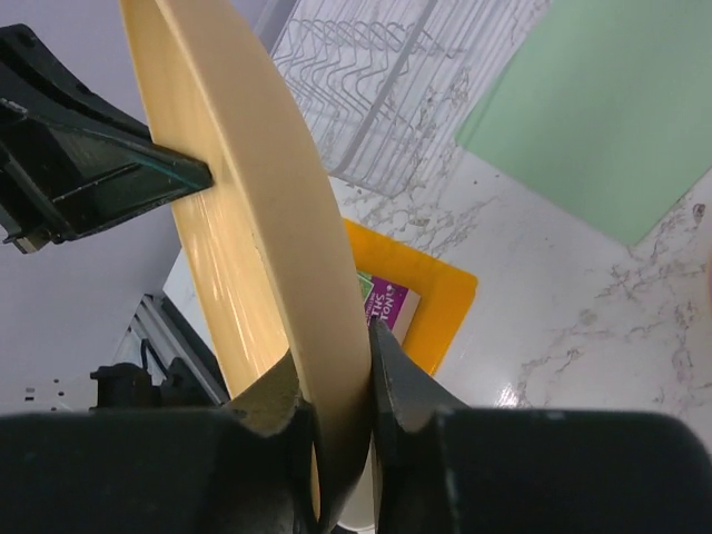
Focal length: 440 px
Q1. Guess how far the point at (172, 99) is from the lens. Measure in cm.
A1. Looks like 19.3 cm.

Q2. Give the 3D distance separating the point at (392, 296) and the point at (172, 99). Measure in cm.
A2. Around 28.6 cm.

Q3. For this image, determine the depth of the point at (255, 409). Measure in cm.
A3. The camera is 7.5 cm from the point at (255, 409).

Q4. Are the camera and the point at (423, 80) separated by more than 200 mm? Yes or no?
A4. yes

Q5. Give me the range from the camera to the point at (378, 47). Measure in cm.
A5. 59.2 cm or so.

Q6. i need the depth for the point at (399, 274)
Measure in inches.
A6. The depth is 18.4 in.

